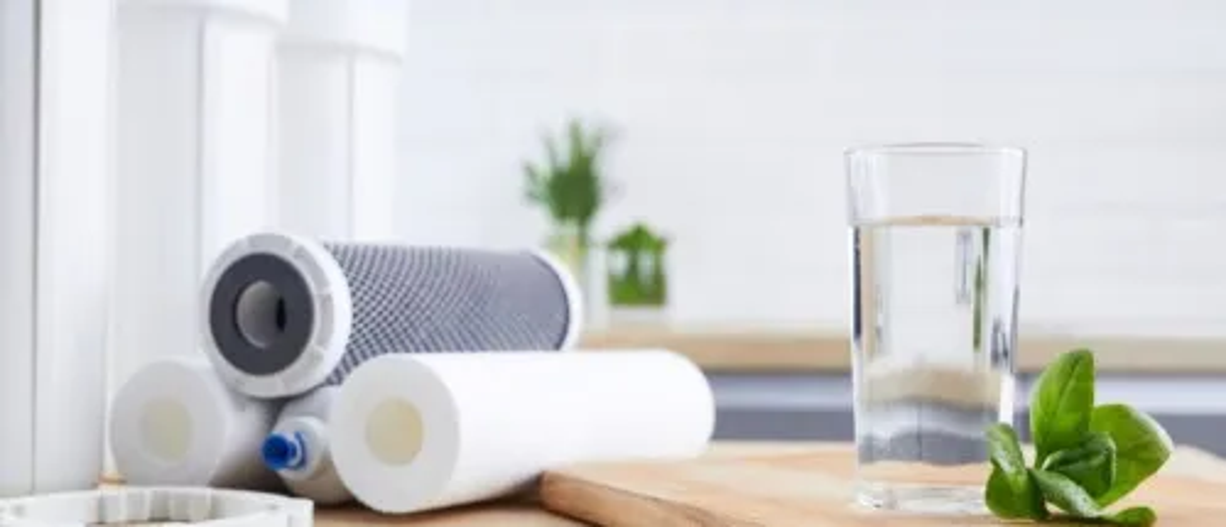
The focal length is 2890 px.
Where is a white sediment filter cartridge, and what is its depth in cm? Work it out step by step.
Pixel: (506, 420)
Edge pixels: (334, 439), (712, 400)
Span in pixels = √((712 - 334)² + (439 - 400)²) = 380 px
True span ≈ 16.0 cm
Distance from the camera = focal length · true span / span in pixels = 2890 · 16.0 / 380 = 121.7 cm
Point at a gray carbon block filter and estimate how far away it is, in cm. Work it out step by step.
Pixel: (373, 307)
Edge pixels: (202, 322), (579, 297)
Span in pixels = √((579 - 202)² + (322 - 297)²) = 378 px
True span ≈ 16.6 cm
Distance from the camera = focal length · true span / span in pixels = 2890 · 16.6 / 378 = 126.9 cm
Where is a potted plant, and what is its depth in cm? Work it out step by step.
Pixel: (570, 192)
Edge pixels: (572, 121), (577, 278)
Span in pixels = √((577 - 572)² + (278 - 121)²) = 157 px
True span ≈ 14.7 cm
Distance from the camera = focal length · true span / span in pixels = 2890 · 14.7 / 157 = 270.6 cm
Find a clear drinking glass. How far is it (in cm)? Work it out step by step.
Pixel: (930, 317)
Edge pixels: (920, 508), (940, 145)
Span in pixels = √((940 - 920)² + (508 - 145)²) = 364 px
True span ≈ 14.4 cm
Distance from the camera = focal length · true span / span in pixels = 2890 · 14.4 / 364 = 114.3 cm
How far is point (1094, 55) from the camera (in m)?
2.853
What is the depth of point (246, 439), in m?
1.259
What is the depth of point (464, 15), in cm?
293.5
